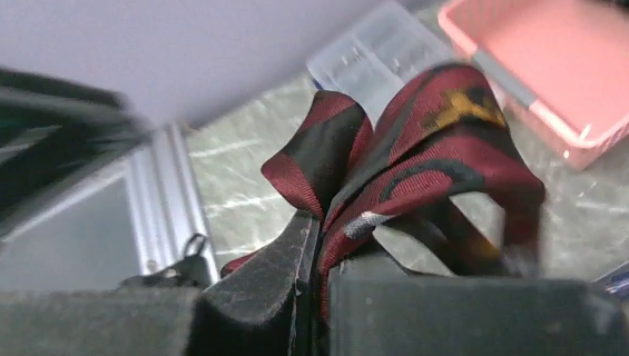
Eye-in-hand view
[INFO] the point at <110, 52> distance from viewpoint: 0.53 m
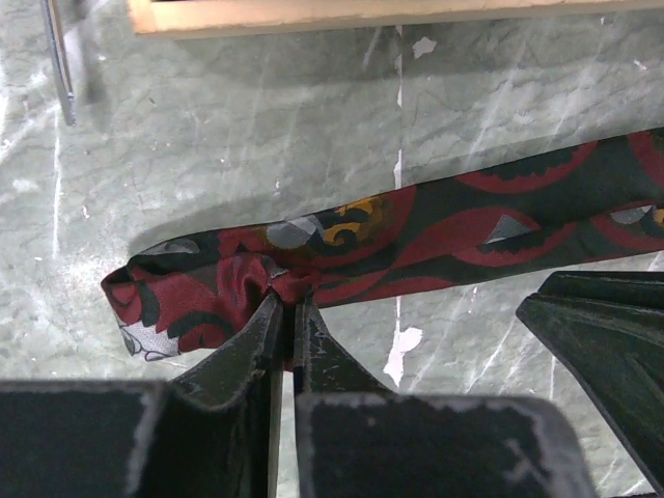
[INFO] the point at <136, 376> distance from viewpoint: 0.20 m
